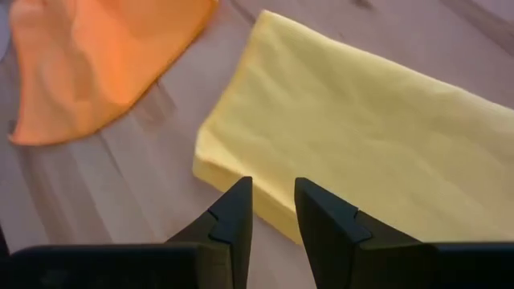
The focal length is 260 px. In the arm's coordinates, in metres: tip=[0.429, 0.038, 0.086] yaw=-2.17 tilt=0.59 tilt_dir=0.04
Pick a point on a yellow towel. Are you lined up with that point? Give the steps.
Yellow towel: at (327, 116)
Spot straight below the gripper: (315, 180)
Error right in the picture ≈ 0.009 m
Error up in the picture ≈ 0.049 m
Picture right, in the arm's axes = (cos(yaw), sin(yaw)) = (cos(-2.17), sin(-2.17)) = (-0.564, -0.826)
Picture up, in the arm's axes = (-sin(yaw), cos(yaw)) = (0.826, -0.564)
Move = error right * picture right + error up * picture up = 0.009 * (-0.564, -0.826) + 0.049 * (0.826, -0.564) = (0.035, -0.035) m
Target = tip + move = (0.429, 0.038) + (0.035, -0.035) = (0.464, 0.003) m
Length of the move = sqrt(0.035^2 + (-0.035)^2) = 0.049 m
Lined up (within 0.02 m)? 0.049 >= 0.02, so no
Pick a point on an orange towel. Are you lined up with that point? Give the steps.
Orange towel: at (97, 45)
Spot straight below the gripper: (315, 180)
Error right in the picture ≈ -0.216 m
Error up in the picture ≈ 0.136 m
Picture right, in the arm's axes = (cos(yaw), sin(yaw)) = (cos(-2.17), sin(-2.17)) = (-0.564, -0.826)
Picture up, in the arm's axes = (-sin(yaw), cos(yaw)) = (0.826, -0.564)
Move = error right * picture right + error up * picture up = -0.216 * (-0.564, -0.826) + 0.136 * (0.826, -0.564) = (0.234, 0.102) m
Target = tip + move = (0.429, 0.038) + (0.234, 0.102) = (0.663, 0.140) m
Length of the move = sqrt(0.234^2 + 0.102^2) = 0.255 m
Lined up (within 0.02 m)? 0.255 >= 0.02, so no
